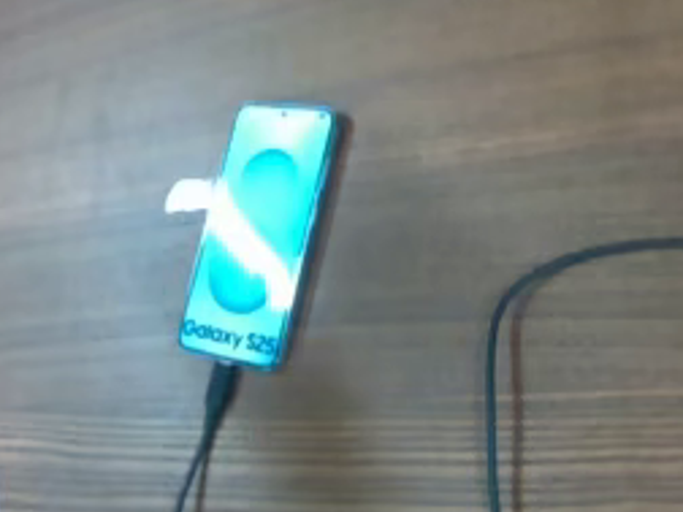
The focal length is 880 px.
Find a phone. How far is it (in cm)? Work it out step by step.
Location: (269, 190)
Edges: (227, 359), (291, 106)
Size in the image = sqrt((291 - 227)^2 + (359 - 106)^2) = 261 px
Physical size ≈ 14.3 cm
Distance from the camera = focal length * physical size / size in the image = 880 * 14.3 / 261 = 48.2 cm
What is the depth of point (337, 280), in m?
0.464
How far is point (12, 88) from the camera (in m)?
0.618
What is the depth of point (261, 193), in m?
0.492
